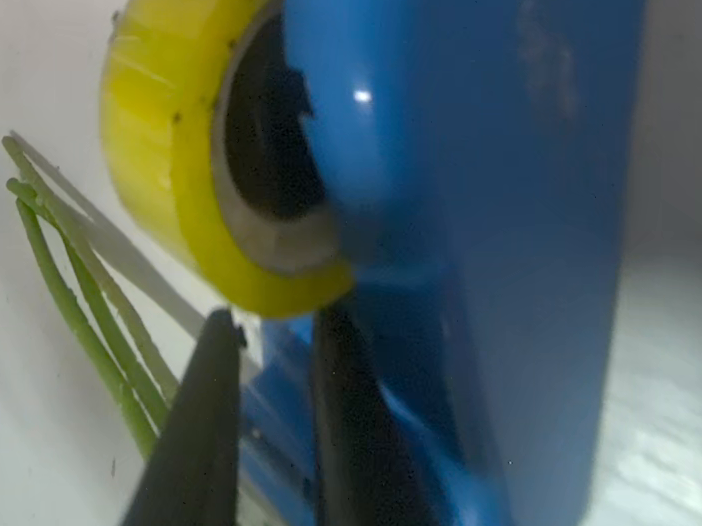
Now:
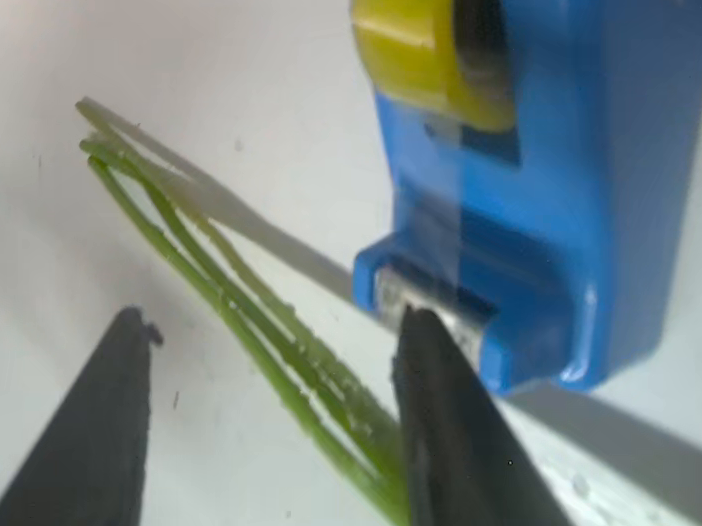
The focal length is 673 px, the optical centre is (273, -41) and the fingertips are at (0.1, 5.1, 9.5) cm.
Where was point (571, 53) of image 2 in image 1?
[395, 218]
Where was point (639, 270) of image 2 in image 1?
[540, 489]
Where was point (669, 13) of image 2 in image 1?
[552, 136]
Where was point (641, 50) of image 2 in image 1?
[508, 200]
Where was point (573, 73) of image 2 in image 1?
[403, 245]
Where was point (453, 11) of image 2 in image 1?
[221, 169]
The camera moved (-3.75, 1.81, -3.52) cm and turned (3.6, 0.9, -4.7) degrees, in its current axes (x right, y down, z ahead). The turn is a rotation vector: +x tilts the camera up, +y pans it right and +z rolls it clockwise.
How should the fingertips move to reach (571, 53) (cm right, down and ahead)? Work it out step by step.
In image 1: (395, 218)
Lens distortion: small
Corrected for the turn = (395, 218) rotated by (-3.6, -0.9, 4.7) degrees = (363, 276)
Disparity in y = 276 - 53 = 223 px
Pixels from centre = 276 - (-41) = 317 px
Depth = (focal length · move down - pixels from centre · move ahead) / disparity = (673 · 1.81 - 317 · (-3.52)) / 223 = (1218.13 - (-1115.84)) / 223 = 2333.97 / 223 = 10.5 cm
Right of the camera = (x - centre x) · depth / focal length = (571 - 273) · 10.5 / 673 = 4.6 cm
Down from the camera = (y - centre y) · depth / focal length = (53 - (-41)) · 10.5 / 673 = 1.5 cm
Offset = (right, down, depth) - fingertips = (4.6, 1.5, 10.5) - (0.1, 5.1, 9.5) = (4.5, -3.6, 1.0) cm
Between the fingers? no
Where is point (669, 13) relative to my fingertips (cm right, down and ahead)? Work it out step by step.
In image 1: (552, 136)
Lens distortion: small
Corrected for the turn = (552, 136) rotated by (-3.6, -0.9, 4.7) degrees = (528, 203)
Disparity in y = 203 - 13 = 190 px
Pixels from centre = 203 - (-41) = 244 px
Depth = (focal length · move down - pixels from centre · move ahead) / disparity = (673 · 1.81 - 244 · (-3.52)) / 190 = (1218.13 - (-858.88)) / 190 = 2077.01 / 190 = 10.9 cm
Right of the camera = (x - centre x) · depth / focal length = (669 - 273) · 10.9 / 673 = 6.4 cm
Down from the camera = (y - centre y) · depth / focal length = (13 - (-41)) · 10.9 / 673 = 0.9 cm
Offset = (right, down, depth) - fingertips = (6.4, 0.9, 10.9) - (0.1, 5.1, 9.5) = (6.3, -4.2, 1.4) cm
Between the fingers? no
